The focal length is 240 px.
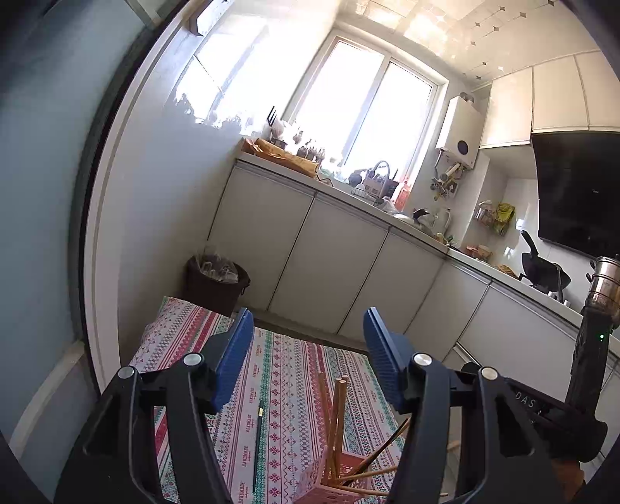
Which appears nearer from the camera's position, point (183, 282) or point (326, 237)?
point (183, 282)

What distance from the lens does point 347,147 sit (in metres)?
1.653

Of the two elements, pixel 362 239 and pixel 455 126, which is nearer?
pixel 362 239

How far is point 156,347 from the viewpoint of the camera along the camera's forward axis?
15.09 inches

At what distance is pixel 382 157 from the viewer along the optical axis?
5.522 feet

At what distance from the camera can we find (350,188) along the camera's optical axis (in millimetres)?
1563

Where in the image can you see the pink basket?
(329, 481)

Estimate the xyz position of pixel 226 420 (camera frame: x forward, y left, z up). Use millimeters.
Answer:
(322, 144, -286)

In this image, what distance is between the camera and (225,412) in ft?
1.101

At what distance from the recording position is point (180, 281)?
870 mm

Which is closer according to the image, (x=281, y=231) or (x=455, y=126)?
(x=281, y=231)

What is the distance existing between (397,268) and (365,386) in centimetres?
75.1

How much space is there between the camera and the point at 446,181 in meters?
1.552

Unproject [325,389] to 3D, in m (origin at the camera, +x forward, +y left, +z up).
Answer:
(0.493, -0.036, -0.314)

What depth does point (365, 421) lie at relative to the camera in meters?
0.437

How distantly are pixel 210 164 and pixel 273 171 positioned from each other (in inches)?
13.25

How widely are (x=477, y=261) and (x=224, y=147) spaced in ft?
3.914

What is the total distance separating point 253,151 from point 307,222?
411 mm
